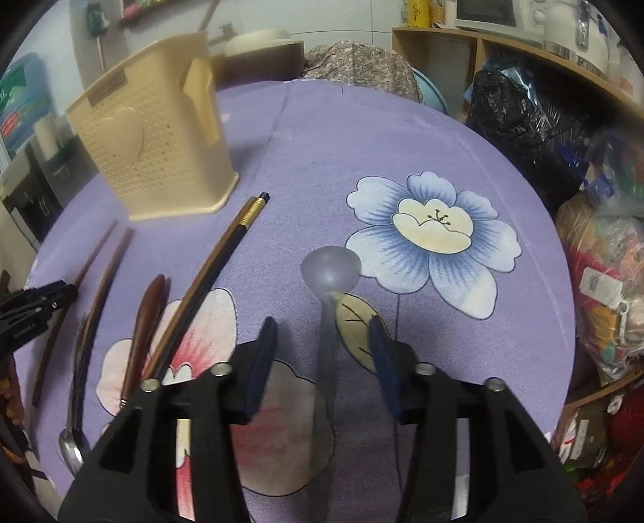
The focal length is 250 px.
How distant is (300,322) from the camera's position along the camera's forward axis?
0.13 metres

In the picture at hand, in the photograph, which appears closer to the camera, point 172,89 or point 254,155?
point 172,89

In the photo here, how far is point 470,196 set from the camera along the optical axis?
188 mm

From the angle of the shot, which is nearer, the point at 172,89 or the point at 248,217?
the point at 172,89

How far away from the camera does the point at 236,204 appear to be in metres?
0.20

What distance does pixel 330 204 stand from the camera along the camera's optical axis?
0.631 ft

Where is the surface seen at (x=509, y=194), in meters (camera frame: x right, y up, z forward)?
(0.185, 0.064, 0.187)

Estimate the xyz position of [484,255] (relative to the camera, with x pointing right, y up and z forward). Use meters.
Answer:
(0.115, 0.003, 0.149)

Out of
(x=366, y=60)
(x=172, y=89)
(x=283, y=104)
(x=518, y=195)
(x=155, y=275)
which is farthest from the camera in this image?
(x=366, y=60)

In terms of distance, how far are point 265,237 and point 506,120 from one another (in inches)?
22.57

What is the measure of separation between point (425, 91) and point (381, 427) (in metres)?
1.03

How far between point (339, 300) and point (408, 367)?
7.0cm

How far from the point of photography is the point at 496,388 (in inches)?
2.15

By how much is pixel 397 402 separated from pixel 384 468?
0.06m

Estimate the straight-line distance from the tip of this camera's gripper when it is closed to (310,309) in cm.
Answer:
1.5

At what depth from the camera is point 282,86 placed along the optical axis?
17.39 inches

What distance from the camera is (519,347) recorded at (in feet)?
0.35

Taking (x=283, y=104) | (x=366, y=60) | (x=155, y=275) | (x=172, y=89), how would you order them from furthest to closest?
(x=366, y=60) → (x=283, y=104) → (x=155, y=275) → (x=172, y=89)

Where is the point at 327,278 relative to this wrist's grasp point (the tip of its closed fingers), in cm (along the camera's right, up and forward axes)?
(0.2, 2.6, 1.7)

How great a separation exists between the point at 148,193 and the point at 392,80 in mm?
763

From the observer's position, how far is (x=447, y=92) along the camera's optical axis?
2.703 ft

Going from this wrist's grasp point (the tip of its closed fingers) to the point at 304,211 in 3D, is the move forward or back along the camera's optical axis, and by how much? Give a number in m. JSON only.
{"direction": "forward", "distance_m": 0.060}

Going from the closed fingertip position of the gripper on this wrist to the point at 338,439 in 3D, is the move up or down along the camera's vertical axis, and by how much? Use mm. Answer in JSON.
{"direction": "down", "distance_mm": 48}

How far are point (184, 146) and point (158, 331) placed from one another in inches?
5.23

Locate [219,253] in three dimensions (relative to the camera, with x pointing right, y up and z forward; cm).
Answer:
(-7.3, 0.5, 16.4)

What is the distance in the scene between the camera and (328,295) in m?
0.14

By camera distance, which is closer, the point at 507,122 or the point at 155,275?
the point at 155,275
